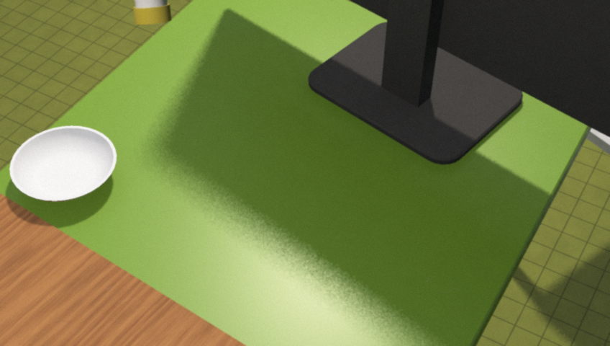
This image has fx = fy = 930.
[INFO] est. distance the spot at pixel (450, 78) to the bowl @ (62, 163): 46.7 centimeters
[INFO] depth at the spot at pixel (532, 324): 180.3 centimeters
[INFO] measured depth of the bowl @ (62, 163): 102.5 centimeters
